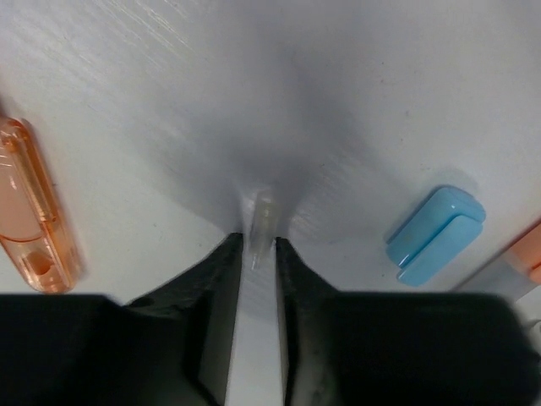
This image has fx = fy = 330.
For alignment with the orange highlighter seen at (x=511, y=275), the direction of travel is right.
